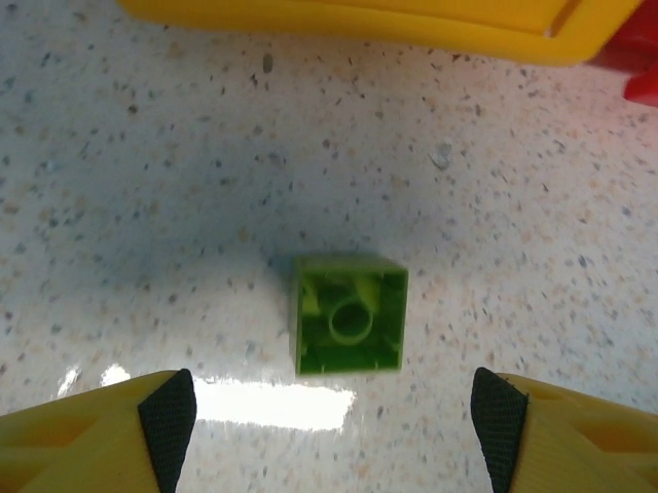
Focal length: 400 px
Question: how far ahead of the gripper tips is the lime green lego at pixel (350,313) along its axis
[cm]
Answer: 2.9

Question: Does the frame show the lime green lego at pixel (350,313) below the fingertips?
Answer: no

